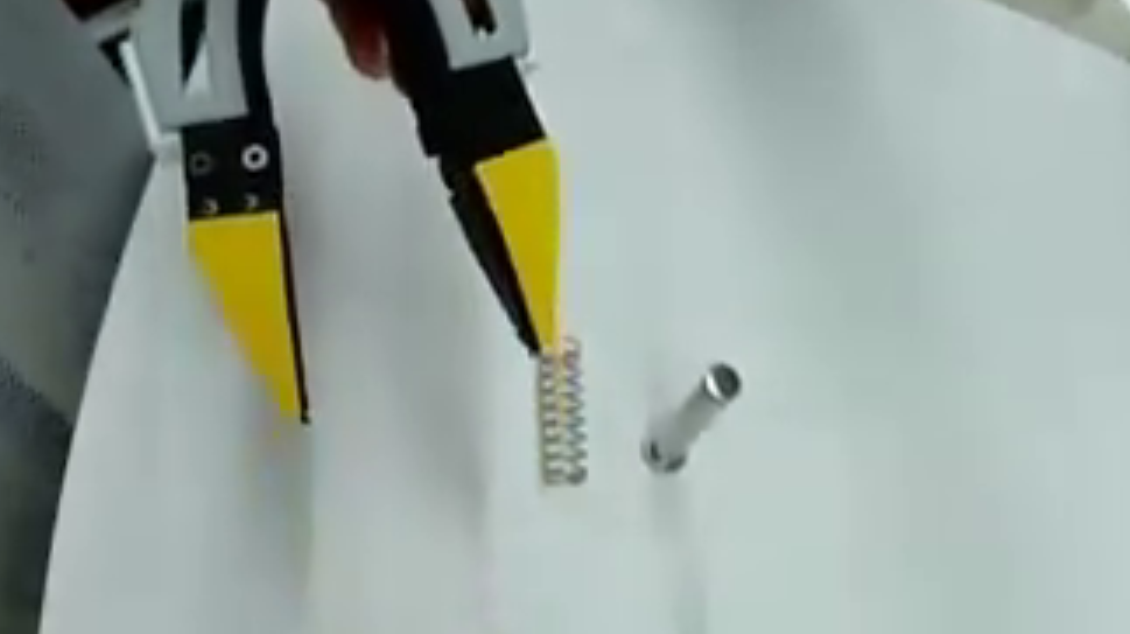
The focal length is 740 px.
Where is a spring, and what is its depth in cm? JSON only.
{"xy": [561, 394], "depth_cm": 26.1}
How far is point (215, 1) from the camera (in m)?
0.146
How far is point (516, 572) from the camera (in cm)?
23.3
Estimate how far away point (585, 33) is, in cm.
37.2
